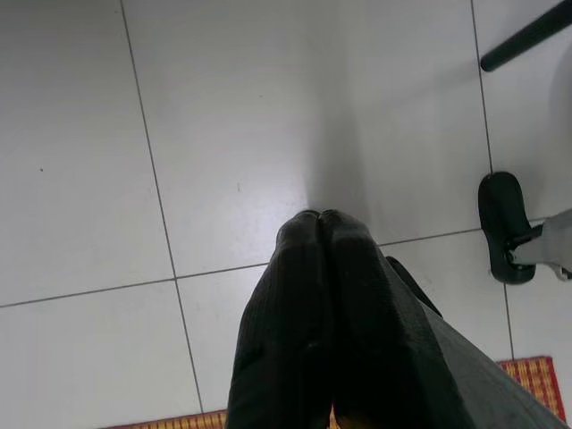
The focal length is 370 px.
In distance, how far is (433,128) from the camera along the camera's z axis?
2.005 ft

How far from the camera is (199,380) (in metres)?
0.666

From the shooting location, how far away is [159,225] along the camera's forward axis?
63.6 cm

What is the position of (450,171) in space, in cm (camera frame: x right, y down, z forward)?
(27.2, -7.5, 61.8)

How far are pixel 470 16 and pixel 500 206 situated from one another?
318mm

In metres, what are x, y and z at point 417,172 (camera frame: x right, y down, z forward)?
(0.218, -0.073, 0.619)

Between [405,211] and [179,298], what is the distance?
0.426m

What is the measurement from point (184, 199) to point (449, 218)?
0.458 meters

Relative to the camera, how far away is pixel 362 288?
64 millimetres

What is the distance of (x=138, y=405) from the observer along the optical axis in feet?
2.202

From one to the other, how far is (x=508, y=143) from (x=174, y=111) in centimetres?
57.1

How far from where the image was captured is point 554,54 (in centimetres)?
59.3

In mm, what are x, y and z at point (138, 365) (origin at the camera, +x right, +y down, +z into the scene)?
(-278, 275, 663)

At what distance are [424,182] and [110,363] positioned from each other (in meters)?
0.649

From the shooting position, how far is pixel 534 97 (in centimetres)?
60.3

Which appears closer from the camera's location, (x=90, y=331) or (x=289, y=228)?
(x=289, y=228)

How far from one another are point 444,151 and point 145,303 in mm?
587

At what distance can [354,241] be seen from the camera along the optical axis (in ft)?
0.244

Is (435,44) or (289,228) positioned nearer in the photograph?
(289,228)

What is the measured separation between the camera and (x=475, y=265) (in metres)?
0.637
